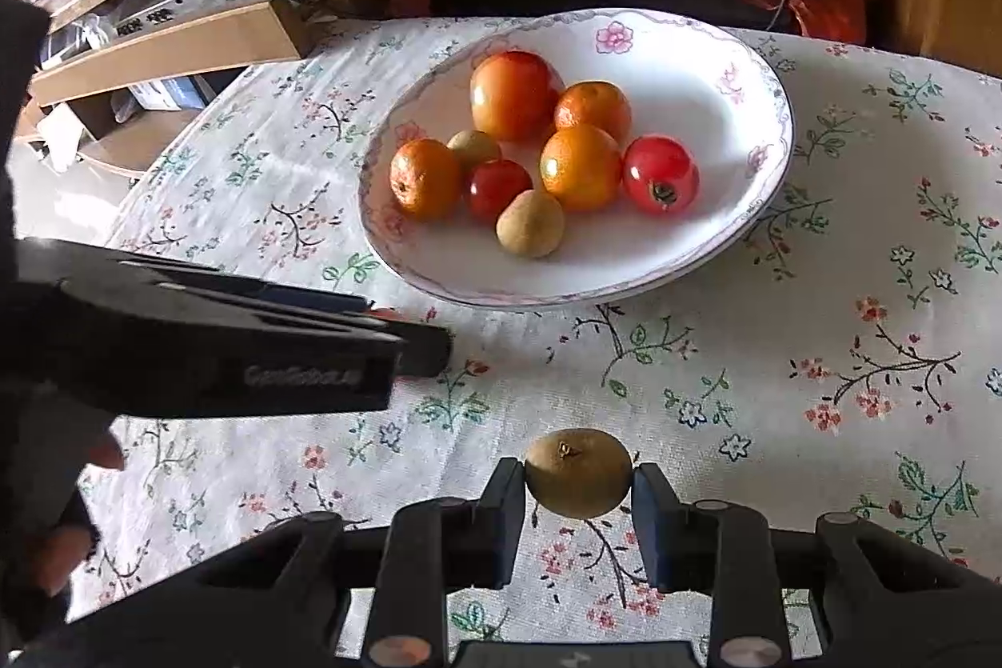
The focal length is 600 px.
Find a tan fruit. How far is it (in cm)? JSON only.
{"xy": [576, 469], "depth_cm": 13.6}
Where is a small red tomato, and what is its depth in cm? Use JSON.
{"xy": [660, 173], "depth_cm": 20.9}
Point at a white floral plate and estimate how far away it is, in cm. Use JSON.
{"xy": [691, 82], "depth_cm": 25.6}
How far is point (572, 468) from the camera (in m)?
0.14
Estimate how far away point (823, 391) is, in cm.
18.8
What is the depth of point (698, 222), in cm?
22.0
